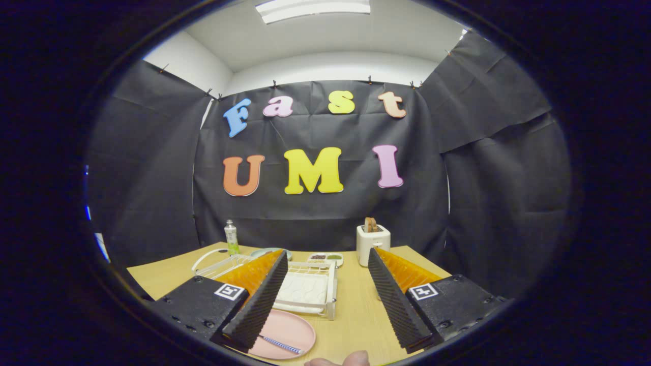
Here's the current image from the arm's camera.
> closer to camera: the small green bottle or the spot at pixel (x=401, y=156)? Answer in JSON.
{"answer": "small green bottle"}
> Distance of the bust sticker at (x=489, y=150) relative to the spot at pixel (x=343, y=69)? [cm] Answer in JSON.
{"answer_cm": null}
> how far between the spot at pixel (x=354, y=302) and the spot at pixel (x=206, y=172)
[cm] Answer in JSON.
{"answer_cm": 117.2}
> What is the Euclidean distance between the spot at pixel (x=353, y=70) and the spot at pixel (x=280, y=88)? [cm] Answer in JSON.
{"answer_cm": 64.3}
